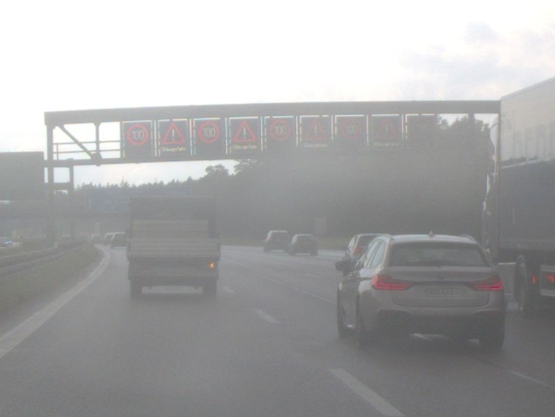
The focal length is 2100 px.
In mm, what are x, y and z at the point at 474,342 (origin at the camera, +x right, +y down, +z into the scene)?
(2305, 1558, 24710)

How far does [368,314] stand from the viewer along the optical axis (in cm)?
2473

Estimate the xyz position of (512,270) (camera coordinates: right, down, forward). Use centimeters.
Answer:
(274, 72, 2464)

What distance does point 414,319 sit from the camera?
2463 cm

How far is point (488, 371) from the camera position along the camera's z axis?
24688 mm

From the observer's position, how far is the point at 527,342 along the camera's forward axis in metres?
24.7

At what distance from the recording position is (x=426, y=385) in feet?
80.7

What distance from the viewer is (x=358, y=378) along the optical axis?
22059 millimetres

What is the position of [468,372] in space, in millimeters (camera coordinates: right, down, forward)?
(2233, 1897, 24620)

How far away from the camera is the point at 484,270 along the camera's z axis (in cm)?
2473

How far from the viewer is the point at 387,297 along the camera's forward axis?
24.7m

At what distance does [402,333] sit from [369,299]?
0.56 metres

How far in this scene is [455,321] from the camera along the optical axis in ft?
80.8
